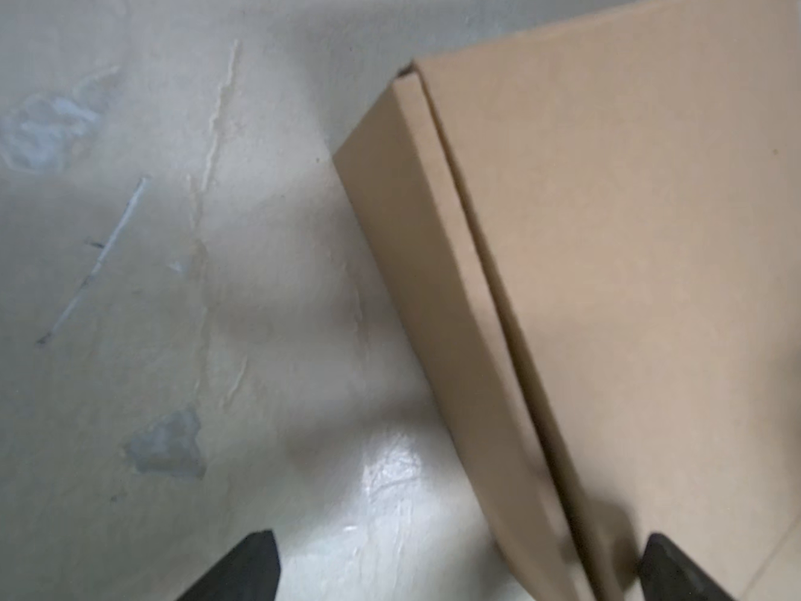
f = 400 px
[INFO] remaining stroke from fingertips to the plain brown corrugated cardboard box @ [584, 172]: 36 millimetres.
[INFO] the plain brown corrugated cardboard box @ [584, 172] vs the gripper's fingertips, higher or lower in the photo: Higher.
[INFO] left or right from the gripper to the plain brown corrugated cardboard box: Right.
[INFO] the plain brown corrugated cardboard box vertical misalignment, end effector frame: 76 millimetres up.
